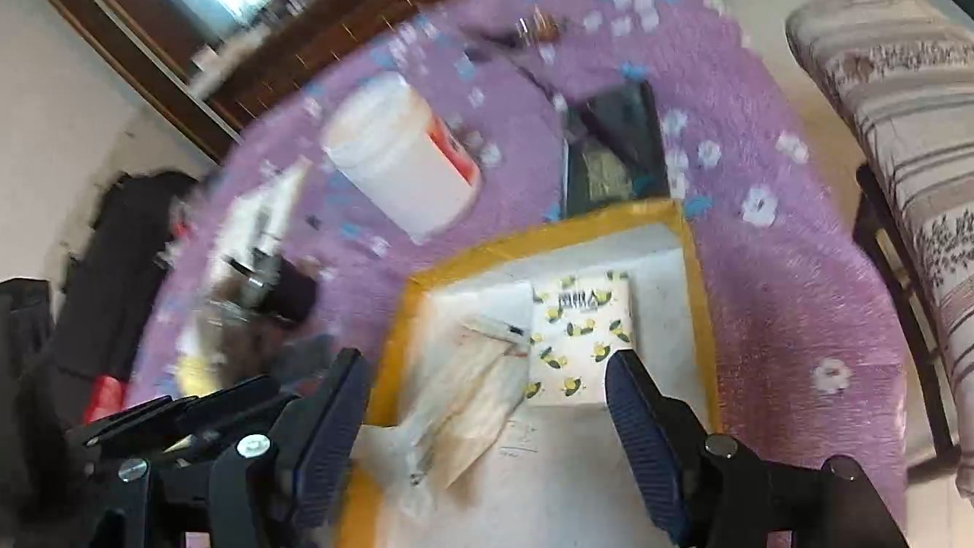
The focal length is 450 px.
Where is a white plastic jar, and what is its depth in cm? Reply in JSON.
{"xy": [400, 153], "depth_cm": 30.9}
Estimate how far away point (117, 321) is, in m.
1.130
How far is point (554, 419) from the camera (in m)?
0.228
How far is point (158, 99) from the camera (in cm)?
142.2
